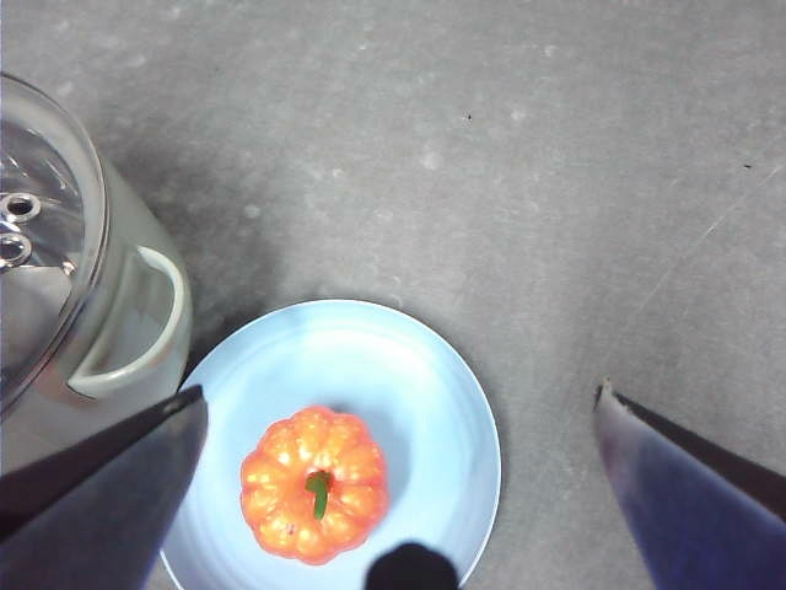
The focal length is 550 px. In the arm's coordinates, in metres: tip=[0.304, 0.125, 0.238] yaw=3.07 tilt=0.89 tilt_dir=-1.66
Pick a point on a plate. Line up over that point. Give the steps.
Plate: pixel (418, 382)
Where the gripper would land: (388, 523)
Error right in the image: about 0.017 m
Error up in the image: about 0.083 m
Image right, in the arm's axes = (cos(yaw), sin(yaw)) = (cos(3.07), sin(3.07)) = (-0.997, 0.072)
Image up, in the arm's axes = (-sin(yaw), cos(yaw)) = (-0.072, -0.997)
Move = error right * image right + error up * image up = 0.017 * (-0.997, 0.072) + 0.083 * (-0.072, -0.997) = (-0.023, -0.082) m
Target = tip + move = (0.304, 0.125) + (-0.023, -0.082) = (0.281, 0.043) m
Distance to move = sqrt((-0.023)^2 + (-0.082)^2) = 0.085 m
Already lined up (within 0.02 m)? 0.085 >= 0.02, so no
